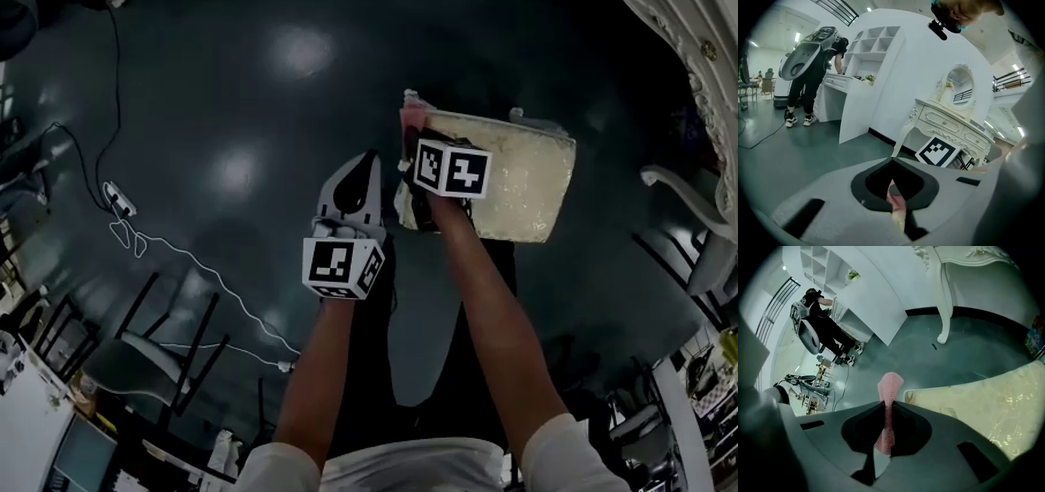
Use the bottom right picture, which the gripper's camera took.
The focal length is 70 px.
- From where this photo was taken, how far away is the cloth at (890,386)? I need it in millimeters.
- 105 mm
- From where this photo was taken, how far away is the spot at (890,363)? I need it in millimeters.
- 760 mm
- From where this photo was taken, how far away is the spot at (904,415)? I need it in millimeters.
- 71 mm
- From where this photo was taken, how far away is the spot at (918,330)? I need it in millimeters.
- 726 mm
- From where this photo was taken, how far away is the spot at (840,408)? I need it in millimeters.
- 981 mm
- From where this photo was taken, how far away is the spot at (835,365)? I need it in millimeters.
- 2248 mm
